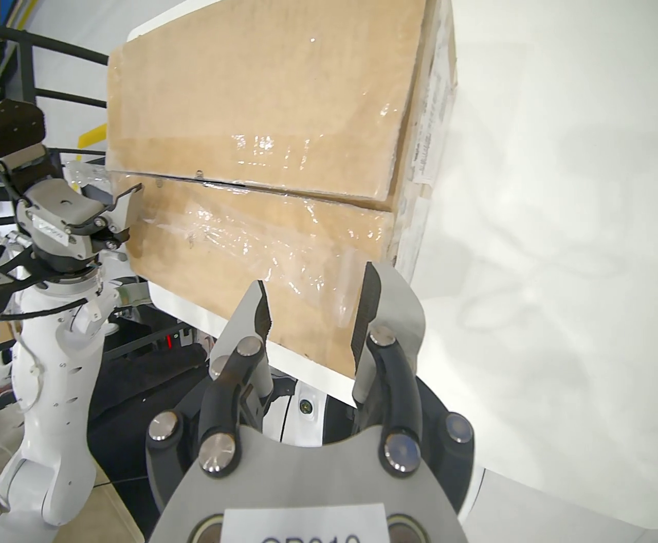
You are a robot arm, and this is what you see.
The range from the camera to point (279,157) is 158 millimeters.
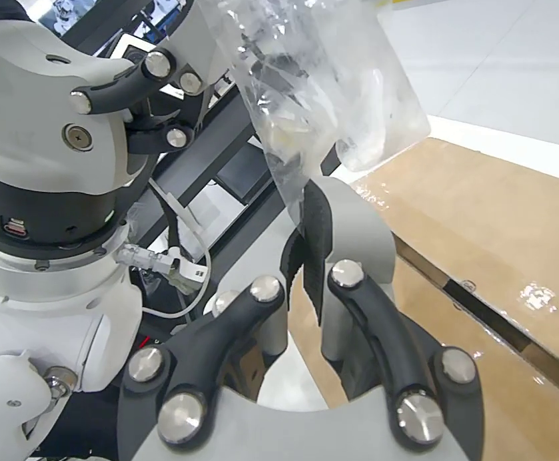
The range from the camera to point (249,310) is 92 millimeters.
